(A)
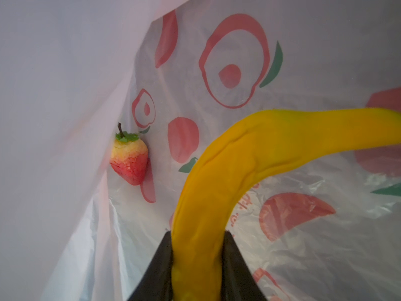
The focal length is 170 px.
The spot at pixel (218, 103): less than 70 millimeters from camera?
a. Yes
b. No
b
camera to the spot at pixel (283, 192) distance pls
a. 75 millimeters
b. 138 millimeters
b
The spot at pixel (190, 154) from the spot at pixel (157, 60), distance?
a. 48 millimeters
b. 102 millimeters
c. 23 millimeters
b
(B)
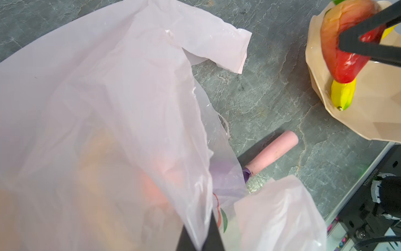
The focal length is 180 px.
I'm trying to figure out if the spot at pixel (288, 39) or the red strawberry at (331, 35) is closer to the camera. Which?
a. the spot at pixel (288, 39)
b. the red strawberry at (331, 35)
b
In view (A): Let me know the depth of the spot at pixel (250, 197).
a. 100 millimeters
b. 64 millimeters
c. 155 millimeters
c
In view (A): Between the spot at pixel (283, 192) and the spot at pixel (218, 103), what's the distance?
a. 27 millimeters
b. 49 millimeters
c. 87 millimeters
c
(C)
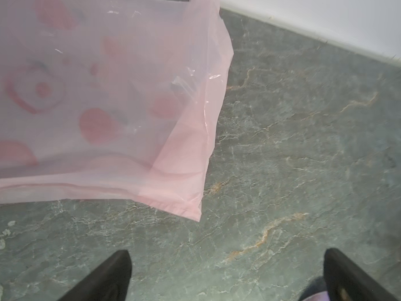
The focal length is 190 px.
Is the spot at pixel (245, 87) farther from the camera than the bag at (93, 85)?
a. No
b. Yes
b
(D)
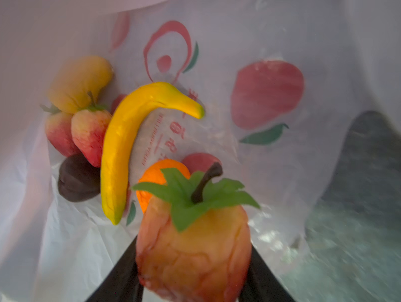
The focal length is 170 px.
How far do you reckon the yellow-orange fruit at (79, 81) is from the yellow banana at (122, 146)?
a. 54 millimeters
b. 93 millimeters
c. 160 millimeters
b
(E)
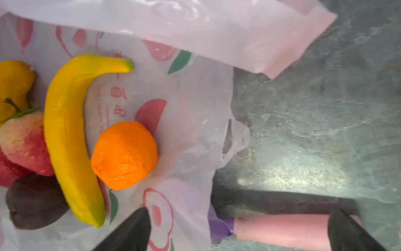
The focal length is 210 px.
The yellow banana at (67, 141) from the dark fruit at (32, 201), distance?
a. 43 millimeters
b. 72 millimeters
b
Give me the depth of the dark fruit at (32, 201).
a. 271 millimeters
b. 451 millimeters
a
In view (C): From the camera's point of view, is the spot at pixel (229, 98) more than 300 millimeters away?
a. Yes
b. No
a
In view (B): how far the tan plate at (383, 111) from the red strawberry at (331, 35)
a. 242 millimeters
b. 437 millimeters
a
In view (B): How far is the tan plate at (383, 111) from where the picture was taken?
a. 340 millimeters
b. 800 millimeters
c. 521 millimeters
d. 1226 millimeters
a
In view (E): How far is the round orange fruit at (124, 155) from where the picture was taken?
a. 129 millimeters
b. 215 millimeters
b
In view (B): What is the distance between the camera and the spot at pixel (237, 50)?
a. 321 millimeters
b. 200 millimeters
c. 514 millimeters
a
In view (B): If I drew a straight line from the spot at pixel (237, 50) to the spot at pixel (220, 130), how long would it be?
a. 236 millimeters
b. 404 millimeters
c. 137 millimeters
c
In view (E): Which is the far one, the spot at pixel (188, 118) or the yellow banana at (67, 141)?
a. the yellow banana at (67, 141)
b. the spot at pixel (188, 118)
a
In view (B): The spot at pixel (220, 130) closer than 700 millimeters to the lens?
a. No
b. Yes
b
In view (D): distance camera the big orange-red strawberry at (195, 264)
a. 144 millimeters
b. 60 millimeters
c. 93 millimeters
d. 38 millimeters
b
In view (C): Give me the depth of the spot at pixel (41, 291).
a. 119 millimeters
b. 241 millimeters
b
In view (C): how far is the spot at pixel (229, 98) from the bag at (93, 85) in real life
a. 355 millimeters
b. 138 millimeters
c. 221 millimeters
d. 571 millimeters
c
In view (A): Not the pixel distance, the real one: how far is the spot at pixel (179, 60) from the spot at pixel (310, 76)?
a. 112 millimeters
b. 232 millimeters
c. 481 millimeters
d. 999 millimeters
a
